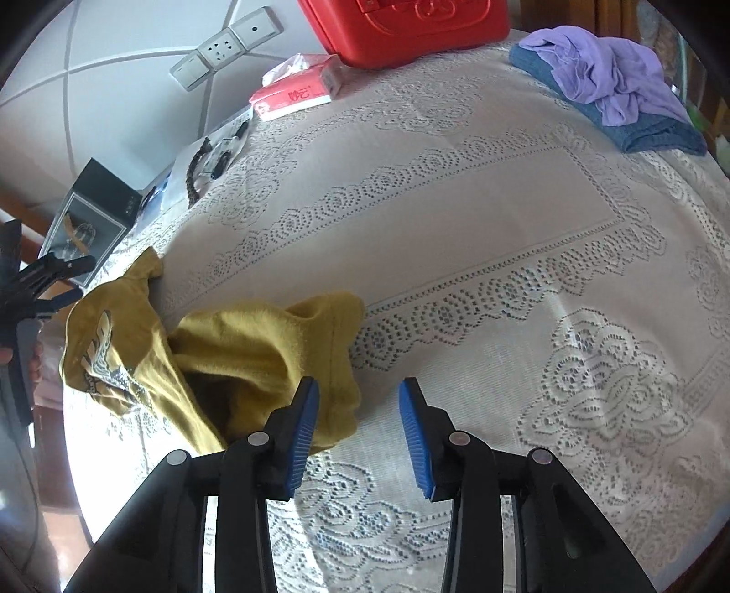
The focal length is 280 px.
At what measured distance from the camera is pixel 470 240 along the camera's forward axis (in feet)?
0.61

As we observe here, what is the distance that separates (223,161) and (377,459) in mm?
418

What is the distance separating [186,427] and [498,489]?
20.9 cm

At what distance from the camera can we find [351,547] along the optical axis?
0.469 feet

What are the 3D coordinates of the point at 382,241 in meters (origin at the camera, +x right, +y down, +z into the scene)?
(0.017, -0.053, 0.208)

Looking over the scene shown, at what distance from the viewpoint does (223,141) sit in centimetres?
36.2

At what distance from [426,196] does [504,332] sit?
0.398 feet

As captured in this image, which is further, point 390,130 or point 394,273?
point 390,130

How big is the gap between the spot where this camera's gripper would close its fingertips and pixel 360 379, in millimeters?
52

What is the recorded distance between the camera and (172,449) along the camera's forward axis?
0.22m

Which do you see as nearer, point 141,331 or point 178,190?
point 141,331

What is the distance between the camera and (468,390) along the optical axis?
15.6 cm

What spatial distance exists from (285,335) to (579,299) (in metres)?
0.19

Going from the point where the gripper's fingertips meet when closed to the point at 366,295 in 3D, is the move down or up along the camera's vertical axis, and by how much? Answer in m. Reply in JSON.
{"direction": "up", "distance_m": 0.048}

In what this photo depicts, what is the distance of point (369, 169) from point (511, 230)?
0.455 feet

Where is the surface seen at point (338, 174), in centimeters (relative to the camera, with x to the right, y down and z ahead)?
(-2.1, -13.1, 24.8)

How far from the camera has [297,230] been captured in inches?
9.46

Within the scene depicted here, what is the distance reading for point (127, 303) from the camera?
234 millimetres

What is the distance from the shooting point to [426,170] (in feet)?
0.71

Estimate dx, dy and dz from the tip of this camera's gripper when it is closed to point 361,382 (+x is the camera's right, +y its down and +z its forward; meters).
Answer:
(-0.001, 0.009, 0.050)

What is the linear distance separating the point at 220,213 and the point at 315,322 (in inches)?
9.59

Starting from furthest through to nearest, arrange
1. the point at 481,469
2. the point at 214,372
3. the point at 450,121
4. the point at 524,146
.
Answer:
the point at 450,121
the point at 524,146
the point at 214,372
the point at 481,469

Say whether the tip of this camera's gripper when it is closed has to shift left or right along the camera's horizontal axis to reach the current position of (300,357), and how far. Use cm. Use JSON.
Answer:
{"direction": "left", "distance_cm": 3.2}

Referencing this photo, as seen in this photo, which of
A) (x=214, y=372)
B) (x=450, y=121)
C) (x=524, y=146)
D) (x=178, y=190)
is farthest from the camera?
(x=178, y=190)

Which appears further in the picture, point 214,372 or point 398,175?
point 398,175

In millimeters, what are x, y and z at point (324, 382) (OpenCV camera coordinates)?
(-19, 39, 148)

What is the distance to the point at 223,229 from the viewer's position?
11.18 inches
